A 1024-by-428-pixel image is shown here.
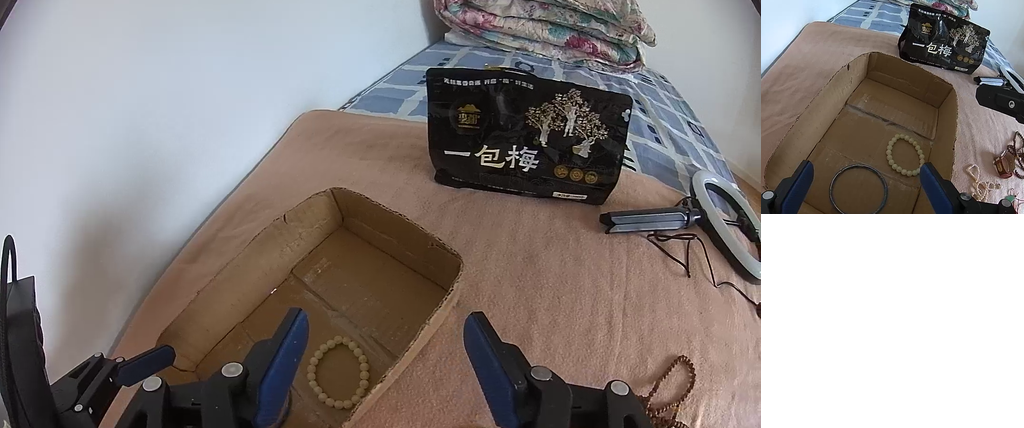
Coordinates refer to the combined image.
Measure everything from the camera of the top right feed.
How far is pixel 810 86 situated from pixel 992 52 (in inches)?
38.81

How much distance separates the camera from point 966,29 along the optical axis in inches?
13.25

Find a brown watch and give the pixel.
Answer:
(1003, 165)

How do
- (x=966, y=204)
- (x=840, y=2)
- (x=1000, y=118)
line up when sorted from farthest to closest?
(x=840, y=2), (x=1000, y=118), (x=966, y=204)

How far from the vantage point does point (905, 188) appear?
0.186m

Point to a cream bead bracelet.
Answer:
(905, 154)

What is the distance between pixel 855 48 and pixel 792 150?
0.994 feet

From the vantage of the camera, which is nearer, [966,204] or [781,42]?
[966,204]

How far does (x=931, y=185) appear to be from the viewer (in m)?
0.091

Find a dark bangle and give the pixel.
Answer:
(858, 192)

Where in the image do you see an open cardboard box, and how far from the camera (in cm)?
(949,123), 22.3 cm

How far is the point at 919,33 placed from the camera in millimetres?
343

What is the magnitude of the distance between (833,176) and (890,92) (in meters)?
0.175

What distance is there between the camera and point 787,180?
6.9cm

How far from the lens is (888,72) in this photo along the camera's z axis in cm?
28.7

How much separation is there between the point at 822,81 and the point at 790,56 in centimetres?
13.3

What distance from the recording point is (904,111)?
0.270 metres

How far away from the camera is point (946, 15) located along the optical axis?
31.9 cm

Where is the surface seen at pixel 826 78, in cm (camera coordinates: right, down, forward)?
(-12.5, -5.8, 28.6)

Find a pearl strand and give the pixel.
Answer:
(979, 185)

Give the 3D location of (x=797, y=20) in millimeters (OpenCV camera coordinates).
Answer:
(-255, -257, 346)

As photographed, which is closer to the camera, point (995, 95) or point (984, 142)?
point (995, 95)
